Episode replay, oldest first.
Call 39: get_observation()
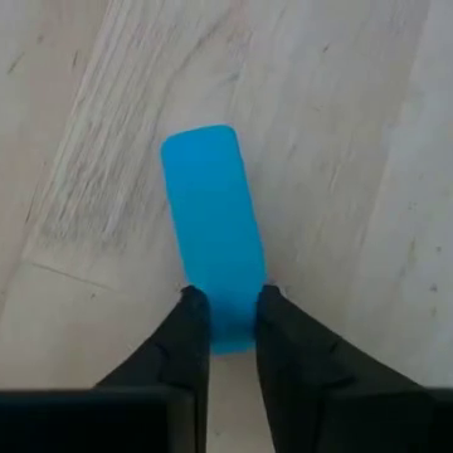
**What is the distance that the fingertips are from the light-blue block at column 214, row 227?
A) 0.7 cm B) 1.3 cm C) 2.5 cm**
C

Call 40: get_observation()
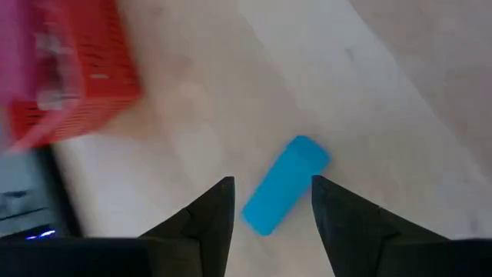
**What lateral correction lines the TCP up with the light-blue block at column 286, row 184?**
1.0 cm right.

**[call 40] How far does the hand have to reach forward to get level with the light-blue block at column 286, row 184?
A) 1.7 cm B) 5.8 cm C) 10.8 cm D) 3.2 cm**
A

